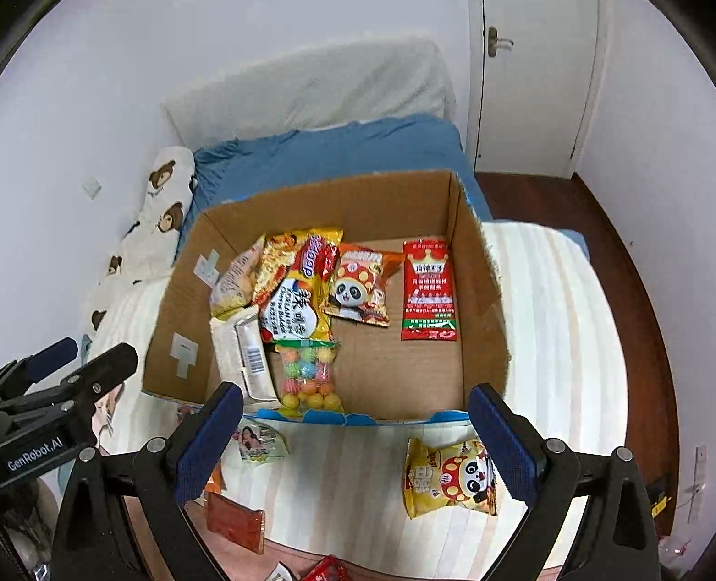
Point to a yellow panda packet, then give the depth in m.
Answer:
(450, 476), 0.202 m

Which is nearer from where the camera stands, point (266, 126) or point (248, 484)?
point (248, 484)

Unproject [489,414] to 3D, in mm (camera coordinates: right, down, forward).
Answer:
(46, 43, 85)

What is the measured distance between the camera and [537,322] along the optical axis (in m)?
0.281

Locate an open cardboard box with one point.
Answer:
(475, 287)

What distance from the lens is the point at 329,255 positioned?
351 millimetres

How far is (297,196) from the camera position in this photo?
0.322 metres

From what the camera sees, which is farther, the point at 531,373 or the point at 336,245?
the point at 336,245

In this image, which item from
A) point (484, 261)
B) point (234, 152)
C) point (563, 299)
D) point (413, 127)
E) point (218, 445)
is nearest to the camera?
point (218, 445)

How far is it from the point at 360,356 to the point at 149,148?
1606 millimetres

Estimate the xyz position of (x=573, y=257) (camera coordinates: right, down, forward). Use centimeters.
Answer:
(31.3, -5.3, 32.3)

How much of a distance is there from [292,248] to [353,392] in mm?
193

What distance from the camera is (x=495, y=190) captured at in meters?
1.541

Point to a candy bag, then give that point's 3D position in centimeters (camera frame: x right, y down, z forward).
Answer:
[306, 376], at (-5.3, 9.0, 28.3)

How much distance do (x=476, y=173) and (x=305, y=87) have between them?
1.183m

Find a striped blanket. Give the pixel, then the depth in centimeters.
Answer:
[553, 314], 28.0 centimeters

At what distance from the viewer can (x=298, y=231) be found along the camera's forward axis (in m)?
0.371

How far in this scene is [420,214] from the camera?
33.8cm

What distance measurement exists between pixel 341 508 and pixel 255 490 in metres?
0.103

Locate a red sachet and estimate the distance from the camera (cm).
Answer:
(428, 289), 32.1 cm

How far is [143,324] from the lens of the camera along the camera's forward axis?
0.373 meters

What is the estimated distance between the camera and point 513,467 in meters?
0.064

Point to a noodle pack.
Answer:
[299,287]
